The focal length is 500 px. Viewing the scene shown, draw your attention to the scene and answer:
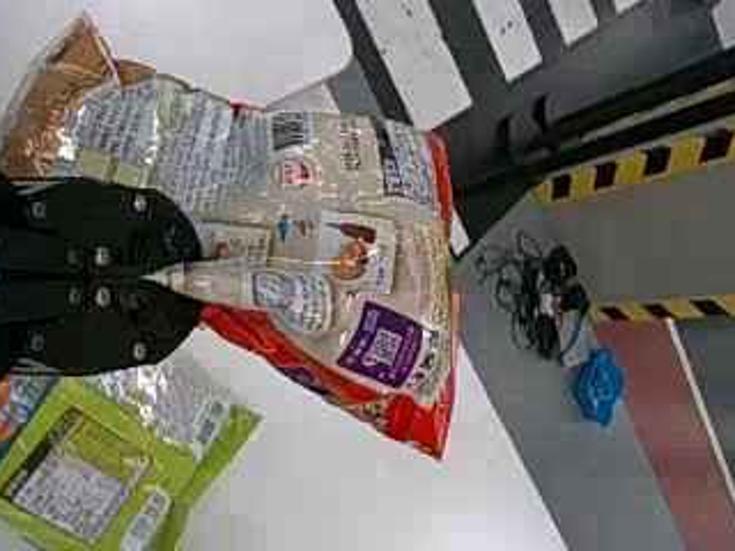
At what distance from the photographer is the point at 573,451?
84.84 inches

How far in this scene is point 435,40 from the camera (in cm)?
190.6

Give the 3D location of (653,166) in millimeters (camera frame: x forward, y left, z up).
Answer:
(1881, -1070, 410)

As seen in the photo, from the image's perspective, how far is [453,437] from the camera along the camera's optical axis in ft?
2.023

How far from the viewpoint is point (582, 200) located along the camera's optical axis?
2128 millimetres

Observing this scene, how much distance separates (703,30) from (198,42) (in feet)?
19.110

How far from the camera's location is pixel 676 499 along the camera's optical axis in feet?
8.992

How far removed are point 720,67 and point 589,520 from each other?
5.986ft

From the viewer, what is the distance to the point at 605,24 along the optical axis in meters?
3.093

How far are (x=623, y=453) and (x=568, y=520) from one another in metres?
0.575

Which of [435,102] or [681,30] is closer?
[435,102]

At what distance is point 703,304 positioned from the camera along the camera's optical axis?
1998 millimetres

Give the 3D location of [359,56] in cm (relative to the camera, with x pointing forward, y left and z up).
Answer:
(161.0, 2.8, 71.2)

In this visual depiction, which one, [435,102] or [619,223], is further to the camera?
[619,223]

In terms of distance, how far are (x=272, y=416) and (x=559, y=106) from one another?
2.513m

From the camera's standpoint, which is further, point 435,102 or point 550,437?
point 550,437

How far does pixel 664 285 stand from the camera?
2058 millimetres

